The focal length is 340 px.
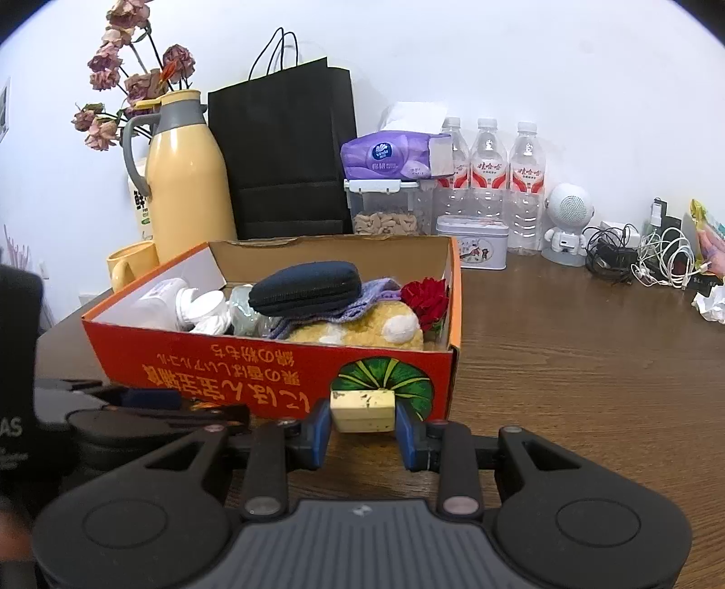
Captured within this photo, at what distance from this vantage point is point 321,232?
0.524 metres

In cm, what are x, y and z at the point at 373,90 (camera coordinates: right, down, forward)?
(1.8, -41.7, 48.6)

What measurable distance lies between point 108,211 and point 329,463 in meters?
1.065

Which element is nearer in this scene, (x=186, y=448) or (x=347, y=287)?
(x=186, y=448)

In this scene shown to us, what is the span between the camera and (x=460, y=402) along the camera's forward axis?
0.233 m

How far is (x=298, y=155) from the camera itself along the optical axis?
47.4 centimetres

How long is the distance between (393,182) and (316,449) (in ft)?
1.329

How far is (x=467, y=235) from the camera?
0.448 m

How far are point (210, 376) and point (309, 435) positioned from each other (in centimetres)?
14.6

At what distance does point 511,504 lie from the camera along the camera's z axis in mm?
53

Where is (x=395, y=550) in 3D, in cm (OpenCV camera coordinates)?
(0.5, 3.6, 4.5)

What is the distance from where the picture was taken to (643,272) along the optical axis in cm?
41.8

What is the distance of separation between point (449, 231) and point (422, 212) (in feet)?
0.180

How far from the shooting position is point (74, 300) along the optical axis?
106.1 centimetres

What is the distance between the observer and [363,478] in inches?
7.17

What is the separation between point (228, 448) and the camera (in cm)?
8.6

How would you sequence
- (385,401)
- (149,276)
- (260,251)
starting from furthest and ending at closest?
(260,251) → (149,276) → (385,401)

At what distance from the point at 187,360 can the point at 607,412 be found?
1.024 feet

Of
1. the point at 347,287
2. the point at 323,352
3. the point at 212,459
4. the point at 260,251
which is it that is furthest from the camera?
the point at 260,251

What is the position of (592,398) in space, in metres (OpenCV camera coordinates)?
(0.181, 0.056, 0.217)

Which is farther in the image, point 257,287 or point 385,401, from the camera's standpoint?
point 257,287

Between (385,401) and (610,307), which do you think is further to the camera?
(610,307)

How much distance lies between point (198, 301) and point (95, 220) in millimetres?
957
